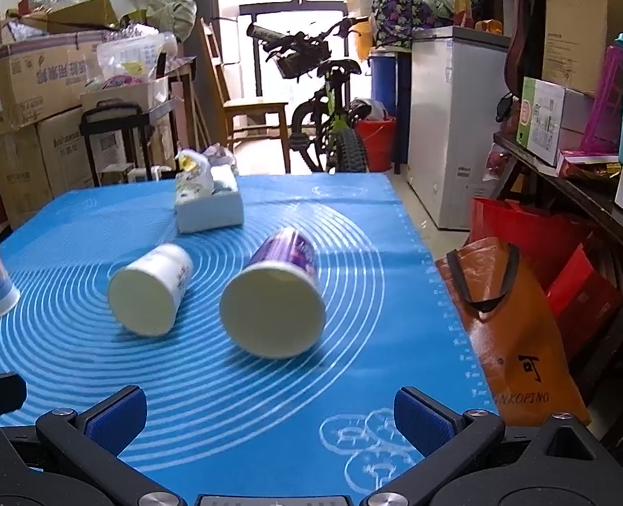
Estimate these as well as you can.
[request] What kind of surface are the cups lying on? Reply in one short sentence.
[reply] They are lying on a blue surface with white curved lines printed on it.
[request] Which is nearer to the camera, would you say: the surface at (431, 321) or the purple cup seen at (277, 296)?
[reply] The purple cup seen at (277, 296)
[request] Guess how far the surface at (32, 179) is from the lens.
[reply] Approximately 83.7 centimetres
[request] Out of the white cup seen at (153, 289) and the surface at (384, 432), which one is the farther away?
[reply] The white cup seen at (153, 289)
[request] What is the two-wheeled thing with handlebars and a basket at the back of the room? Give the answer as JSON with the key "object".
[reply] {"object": "bicycle"}
[request] Say the depth of the surface at (114, 480).
[reply] Approximately 5.4 centimetres
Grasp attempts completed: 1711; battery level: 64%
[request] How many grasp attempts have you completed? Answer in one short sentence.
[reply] I have completed 1711 grasp attempts.
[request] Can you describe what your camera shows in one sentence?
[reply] Cups lie on their sides on a covered table in front of my gripper, with a tissue box behind them and a cluttered room with cardboard boxes, a chair and a bicycle in the background.
